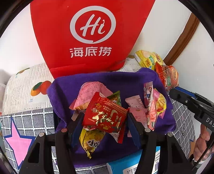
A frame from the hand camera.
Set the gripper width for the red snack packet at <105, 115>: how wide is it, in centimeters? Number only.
5.5
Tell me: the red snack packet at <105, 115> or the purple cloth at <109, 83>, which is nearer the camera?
red snack packet
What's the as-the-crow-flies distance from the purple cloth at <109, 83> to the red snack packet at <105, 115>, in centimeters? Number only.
14.2
